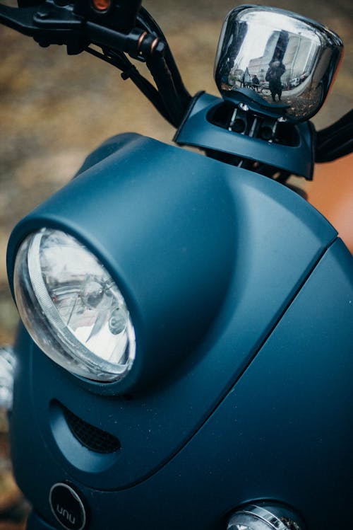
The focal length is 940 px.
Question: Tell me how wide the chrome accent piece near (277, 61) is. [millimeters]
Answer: 118 millimetres

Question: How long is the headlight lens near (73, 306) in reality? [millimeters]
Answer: 155 millimetres

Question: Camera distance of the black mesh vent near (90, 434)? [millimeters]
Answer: 923 millimetres

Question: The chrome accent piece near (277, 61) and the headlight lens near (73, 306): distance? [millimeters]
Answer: 312 millimetres

